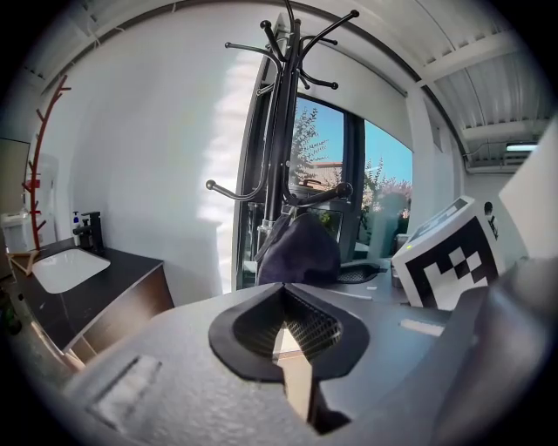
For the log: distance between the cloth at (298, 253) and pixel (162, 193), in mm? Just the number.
545
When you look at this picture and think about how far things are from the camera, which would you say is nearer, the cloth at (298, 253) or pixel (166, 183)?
cloth at (298, 253)
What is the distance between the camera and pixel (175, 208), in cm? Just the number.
41
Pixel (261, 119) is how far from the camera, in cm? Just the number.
67
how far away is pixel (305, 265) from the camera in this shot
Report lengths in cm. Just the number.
15
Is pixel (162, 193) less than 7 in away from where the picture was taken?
Nope
